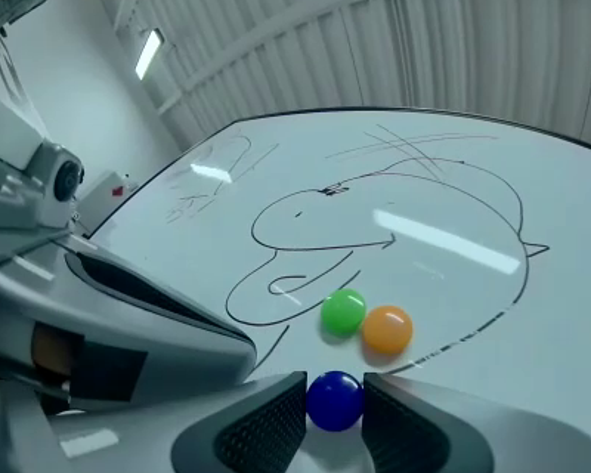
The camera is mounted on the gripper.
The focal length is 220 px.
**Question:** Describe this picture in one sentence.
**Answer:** A gripper holds a blue round piece between its fingers in front of a whiteboard with black line drawings and a green and an orange round piece on it.

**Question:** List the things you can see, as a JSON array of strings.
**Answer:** ["whiteboard", "black line drawing", "green round piece", "orange round piece", "blue round piece", "gripper fingers", "ceiling light", "corrugated wall or ceiling"]

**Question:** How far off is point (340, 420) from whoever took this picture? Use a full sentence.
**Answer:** In this image, the depth of point (340, 420) is roughly 0.083 m.

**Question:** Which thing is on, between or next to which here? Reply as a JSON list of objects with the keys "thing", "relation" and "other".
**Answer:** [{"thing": "green round piece", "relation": "next to", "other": "orange round piece"}, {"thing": "green round piece", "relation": "on", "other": "whiteboard"}, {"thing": "orange round piece", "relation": "on", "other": "whiteboard"}, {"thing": "blue round piece", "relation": "between", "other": "gripper fingers"}]

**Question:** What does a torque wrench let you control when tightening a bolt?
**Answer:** How much turning force is applied

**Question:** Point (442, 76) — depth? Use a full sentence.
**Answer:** Looking through the camera, point (442, 76) is about 1.023 m away.

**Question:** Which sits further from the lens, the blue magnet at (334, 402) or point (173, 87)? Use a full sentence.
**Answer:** Of point (173, 87) and the blue magnet at (334, 402), the more distant from the viewpoint is point (173, 87).

